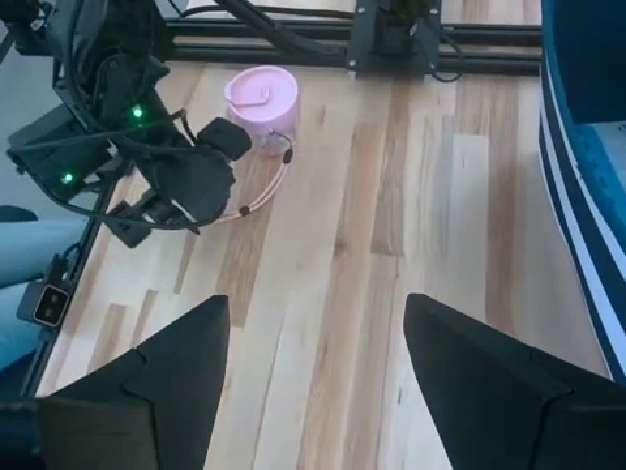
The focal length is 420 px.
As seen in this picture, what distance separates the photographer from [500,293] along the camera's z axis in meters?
0.497

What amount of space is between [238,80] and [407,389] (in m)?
0.424

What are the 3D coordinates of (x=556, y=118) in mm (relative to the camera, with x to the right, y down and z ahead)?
(187, -90, 340)

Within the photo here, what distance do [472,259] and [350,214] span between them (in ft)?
0.509

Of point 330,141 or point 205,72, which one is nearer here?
point 330,141

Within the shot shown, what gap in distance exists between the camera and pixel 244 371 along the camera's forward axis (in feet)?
1.560

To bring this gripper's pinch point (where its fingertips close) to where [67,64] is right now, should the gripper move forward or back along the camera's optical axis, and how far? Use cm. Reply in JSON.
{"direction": "forward", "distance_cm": 20.8}

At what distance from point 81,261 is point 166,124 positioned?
0.860 ft

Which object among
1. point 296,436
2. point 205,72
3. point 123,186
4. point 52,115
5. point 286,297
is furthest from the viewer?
point 205,72

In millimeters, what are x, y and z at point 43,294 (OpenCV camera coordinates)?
(-320, 71, 473)

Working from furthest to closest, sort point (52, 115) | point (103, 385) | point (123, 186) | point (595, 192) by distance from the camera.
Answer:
point (123, 186) → point (52, 115) → point (595, 192) → point (103, 385)

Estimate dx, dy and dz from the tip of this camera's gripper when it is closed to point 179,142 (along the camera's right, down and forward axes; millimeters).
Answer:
(-138, -113, 311)

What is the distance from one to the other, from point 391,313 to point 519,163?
26.2 cm

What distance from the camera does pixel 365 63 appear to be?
0.623 meters

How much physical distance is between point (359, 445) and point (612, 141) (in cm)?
43.8

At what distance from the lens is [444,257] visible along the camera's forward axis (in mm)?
518

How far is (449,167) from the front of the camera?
0.568 meters

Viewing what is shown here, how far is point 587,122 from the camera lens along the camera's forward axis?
0.519 m

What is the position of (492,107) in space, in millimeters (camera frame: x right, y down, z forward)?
(246, -175, 602)

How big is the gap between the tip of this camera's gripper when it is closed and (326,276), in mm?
409

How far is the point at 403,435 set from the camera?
442mm

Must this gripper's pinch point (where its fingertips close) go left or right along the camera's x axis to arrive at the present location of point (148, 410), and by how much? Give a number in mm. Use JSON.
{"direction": "left", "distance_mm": 24}

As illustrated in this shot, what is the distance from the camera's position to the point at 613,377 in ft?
1.376

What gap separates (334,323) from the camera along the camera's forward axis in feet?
1.616

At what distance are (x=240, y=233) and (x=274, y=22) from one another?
311 mm

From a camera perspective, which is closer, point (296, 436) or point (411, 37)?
point (296, 436)

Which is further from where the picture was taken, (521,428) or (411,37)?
(411,37)
